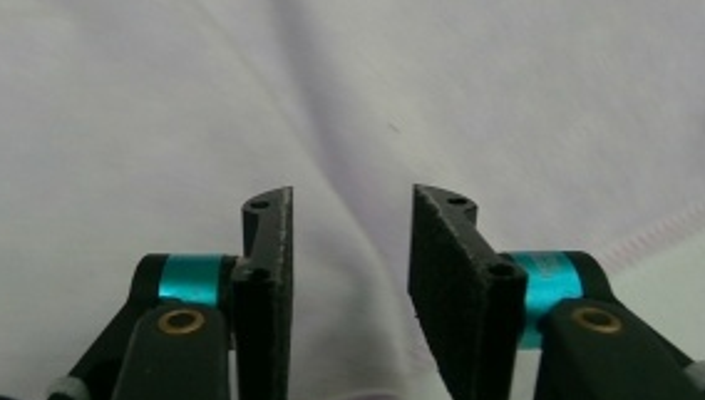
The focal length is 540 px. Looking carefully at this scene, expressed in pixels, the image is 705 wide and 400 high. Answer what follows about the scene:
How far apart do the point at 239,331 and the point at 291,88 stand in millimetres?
117

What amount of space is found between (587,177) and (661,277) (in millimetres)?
33

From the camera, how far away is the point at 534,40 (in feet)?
0.629

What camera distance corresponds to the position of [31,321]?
0.133 m

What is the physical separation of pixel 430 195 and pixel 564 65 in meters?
0.106

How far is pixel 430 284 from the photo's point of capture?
0.321 feet

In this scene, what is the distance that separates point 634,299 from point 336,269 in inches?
3.00

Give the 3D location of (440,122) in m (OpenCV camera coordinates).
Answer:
(0.027, -0.024, 0.172)

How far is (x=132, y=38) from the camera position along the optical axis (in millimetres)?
186

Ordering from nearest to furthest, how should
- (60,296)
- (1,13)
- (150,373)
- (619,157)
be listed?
(150,373) → (60,296) → (619,157) → (1,13)

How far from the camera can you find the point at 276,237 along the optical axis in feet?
0.278

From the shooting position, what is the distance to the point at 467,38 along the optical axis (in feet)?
0.628

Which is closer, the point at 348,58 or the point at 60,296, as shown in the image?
the point at 60,296

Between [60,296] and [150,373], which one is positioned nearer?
[150,373]

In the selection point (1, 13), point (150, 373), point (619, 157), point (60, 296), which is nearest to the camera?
point (150, 373)

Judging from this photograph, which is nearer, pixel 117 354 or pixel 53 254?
pixel 117 354

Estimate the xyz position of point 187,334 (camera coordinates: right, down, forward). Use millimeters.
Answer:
(-20, 17, 65)

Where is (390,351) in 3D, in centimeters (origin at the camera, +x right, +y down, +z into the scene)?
(0.9, 3.7, 13.3)

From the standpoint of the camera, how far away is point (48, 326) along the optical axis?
13.2cm

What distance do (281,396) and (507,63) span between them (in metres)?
0.143

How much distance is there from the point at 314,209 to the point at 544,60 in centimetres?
9.5

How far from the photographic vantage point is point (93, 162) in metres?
0.159

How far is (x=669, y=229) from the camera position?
0.155m
